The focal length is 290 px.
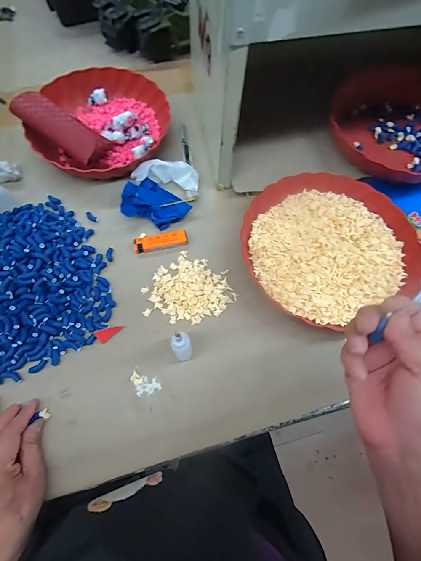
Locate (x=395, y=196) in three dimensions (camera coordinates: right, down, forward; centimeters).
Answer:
(30.9, -13.9, 49.2)

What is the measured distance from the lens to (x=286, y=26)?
29.9 cm

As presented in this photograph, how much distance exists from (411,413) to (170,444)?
25.7cm

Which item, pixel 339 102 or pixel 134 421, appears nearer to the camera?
pixel 134 421

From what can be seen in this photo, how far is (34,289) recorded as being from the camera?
0.380m

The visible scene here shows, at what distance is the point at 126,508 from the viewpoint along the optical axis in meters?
0.260

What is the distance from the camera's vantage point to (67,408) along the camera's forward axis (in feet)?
1.152

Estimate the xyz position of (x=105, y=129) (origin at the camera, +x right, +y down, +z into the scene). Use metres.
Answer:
(-0.188, -0.269, 0.516)

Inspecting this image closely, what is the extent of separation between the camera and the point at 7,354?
1.168 feet

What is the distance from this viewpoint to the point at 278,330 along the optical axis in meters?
0.387

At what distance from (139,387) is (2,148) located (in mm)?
518

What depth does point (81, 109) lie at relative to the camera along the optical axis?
56.0cm

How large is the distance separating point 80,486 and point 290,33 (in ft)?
1.784

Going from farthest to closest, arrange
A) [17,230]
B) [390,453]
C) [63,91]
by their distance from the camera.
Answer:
[63,91]
[17,230]
[390,453]

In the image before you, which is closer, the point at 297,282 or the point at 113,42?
the point at 297,282

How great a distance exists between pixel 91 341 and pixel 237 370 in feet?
0.652

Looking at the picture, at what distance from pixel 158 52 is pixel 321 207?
0.484 meters

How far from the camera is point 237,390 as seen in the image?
1.224 feet

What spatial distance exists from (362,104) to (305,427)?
935mm

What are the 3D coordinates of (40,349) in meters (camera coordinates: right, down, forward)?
(-0.222, 0.091, 0.368)

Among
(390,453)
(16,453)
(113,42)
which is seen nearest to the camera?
(390,453)

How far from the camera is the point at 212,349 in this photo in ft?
1.272

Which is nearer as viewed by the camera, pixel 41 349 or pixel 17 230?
pixel 41 349
